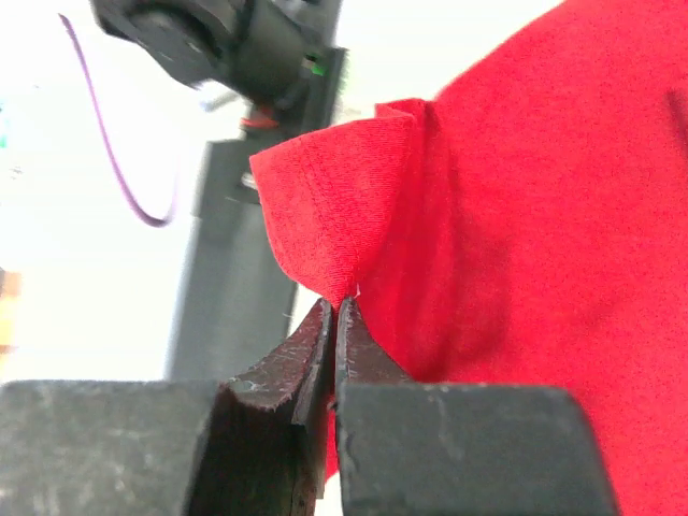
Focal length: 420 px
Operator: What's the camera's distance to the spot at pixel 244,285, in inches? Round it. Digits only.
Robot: 12
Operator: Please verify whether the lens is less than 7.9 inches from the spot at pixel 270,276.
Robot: No
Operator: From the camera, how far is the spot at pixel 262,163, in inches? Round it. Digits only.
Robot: 6
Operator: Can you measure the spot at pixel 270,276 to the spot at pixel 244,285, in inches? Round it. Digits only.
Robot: 1
